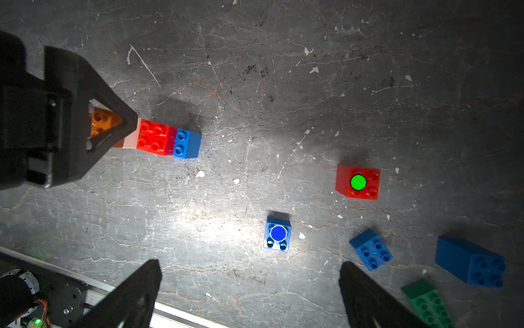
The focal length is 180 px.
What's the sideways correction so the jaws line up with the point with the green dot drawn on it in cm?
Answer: right by 11.4
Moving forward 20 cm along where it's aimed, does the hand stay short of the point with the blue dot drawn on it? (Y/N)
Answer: N
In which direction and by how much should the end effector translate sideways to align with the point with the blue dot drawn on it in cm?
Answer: right by 3.0
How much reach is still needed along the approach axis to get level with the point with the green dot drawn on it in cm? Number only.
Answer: 10.8
